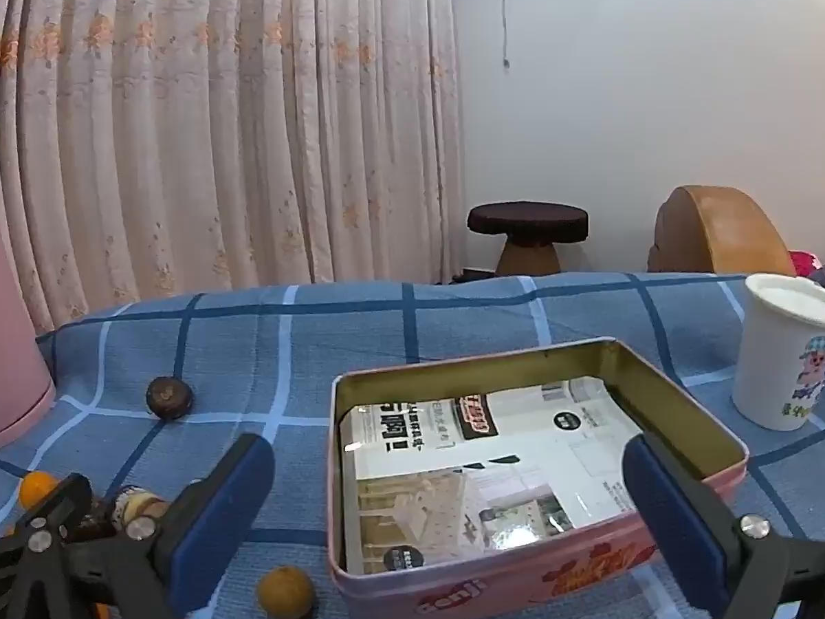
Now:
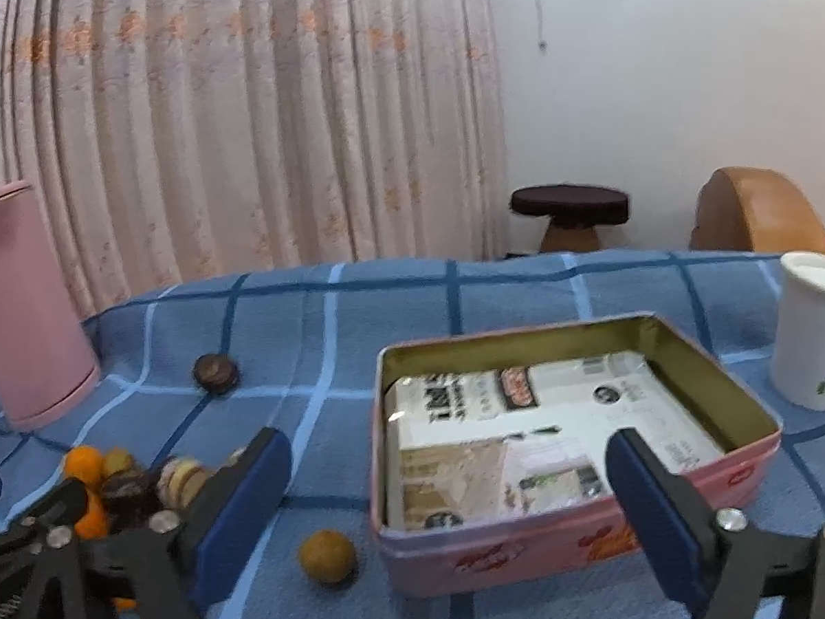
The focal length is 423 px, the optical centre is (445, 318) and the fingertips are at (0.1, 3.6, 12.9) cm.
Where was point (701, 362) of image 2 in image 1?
[664, 386]
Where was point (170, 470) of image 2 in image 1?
[125, 500]
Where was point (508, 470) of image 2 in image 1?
[467, 501]
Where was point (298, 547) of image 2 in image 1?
[257, 583]
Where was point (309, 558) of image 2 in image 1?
[268, 595]
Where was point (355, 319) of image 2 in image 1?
[309, 344]
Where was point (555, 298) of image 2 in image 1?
[514, 322]
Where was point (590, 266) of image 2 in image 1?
[549, 290]
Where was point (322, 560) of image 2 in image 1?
[281, 597]
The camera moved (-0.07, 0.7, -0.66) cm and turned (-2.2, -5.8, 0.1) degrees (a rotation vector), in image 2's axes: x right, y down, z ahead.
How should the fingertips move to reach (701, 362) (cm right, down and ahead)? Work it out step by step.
In image 1: (664, 386)
Lens distortion: too large to triangulate
Estimated depth ≈ 22.8 cm
Right of the camera ≈ 16.0 cm
Down from the camera ≈ 2.7 cm
From the fingertips = (right, down, depth) - fingertips = (16.0, 2.7, 22.8) - (0.1, 3.6, 12.9) = (15.9, -0.9, 9.9) cm
If I closed now, would that point be between the fingertips? no
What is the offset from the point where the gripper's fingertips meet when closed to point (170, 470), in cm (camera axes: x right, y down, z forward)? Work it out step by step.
In image 1: (125, 500)
Lens distortion: too large to triangulate
Estimated depth ≈ 18.6 cm
Right of the camera ≈ -15.2 cm
Down from the camera ≈ 8.4 cm
From the fingertips = (right, down, depth) - fingertips = (-15.2, 8.4, 18.6) - (0.1, 3.6, 12.9) = (-15.3, 4.8, 5.7) cm
If I closed now, would that point be between the fingertips? no
